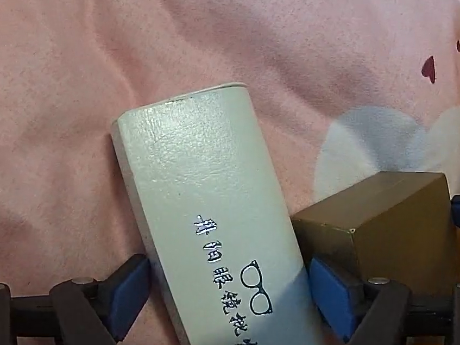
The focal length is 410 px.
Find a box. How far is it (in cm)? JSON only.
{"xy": [203, 189], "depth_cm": 13.0}
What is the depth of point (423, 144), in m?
0.186
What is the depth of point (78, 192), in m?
0.131
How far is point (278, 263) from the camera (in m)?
0.133
